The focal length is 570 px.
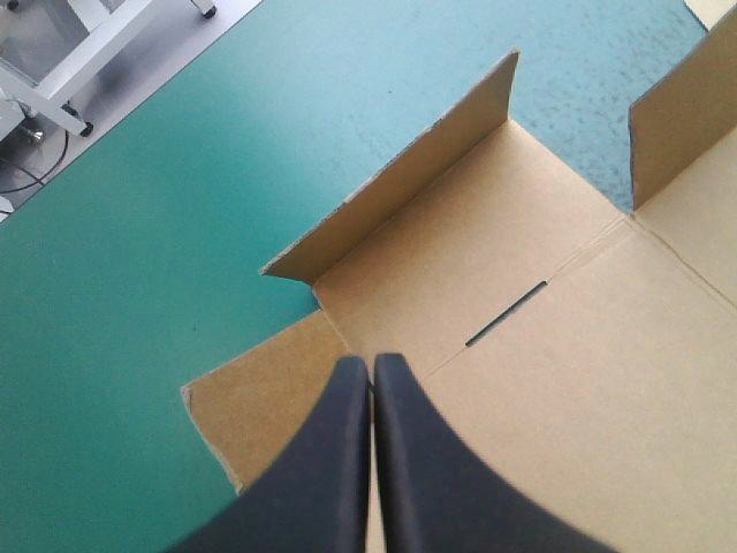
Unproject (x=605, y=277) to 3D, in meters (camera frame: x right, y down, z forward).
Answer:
(0.136, 0.016, 0.322)

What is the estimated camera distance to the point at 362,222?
14.14 inches

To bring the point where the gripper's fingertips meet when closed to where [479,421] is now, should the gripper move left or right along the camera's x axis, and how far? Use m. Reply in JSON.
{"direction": "right", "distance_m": 0.063}

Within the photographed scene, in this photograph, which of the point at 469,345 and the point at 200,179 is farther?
the point at 200,179

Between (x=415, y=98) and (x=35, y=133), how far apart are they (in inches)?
69.26

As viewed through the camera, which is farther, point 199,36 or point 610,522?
point 199,36

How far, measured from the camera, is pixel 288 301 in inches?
15.43

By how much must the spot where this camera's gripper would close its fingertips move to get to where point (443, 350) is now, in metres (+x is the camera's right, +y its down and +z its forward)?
(0.046, 0.030, 0.220)

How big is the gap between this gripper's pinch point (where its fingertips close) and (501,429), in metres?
0.218

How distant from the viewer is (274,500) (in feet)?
0.227

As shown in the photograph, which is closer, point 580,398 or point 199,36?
point 580,398

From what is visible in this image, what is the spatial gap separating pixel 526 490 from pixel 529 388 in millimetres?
52

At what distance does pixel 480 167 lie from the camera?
37.5 cm

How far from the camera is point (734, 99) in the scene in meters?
0.287

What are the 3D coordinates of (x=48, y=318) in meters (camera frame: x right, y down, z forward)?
(-0.255, 0.057, 0.466)

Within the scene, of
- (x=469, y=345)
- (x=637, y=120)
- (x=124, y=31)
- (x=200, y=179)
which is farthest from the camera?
(x=124, y=31)

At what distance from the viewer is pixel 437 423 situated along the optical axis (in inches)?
3.48

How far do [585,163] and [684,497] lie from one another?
0.617ft

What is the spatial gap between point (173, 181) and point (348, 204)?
210 mm

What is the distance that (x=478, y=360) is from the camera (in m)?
0.331

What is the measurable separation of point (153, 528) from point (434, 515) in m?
0.366

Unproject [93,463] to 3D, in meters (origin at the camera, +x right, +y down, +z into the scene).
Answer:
(-0.188, 0.150, 0.400)

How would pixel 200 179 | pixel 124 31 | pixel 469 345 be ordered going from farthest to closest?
pixel 124 31 > pixel 200 179 > pixel 469 345

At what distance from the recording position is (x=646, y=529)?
0.900 feet

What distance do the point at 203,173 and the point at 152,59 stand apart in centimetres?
135.3

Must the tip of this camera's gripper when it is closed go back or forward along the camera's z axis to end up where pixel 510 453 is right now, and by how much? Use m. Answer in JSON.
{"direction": "forward", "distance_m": 0.188}

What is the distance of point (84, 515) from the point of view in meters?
0.388
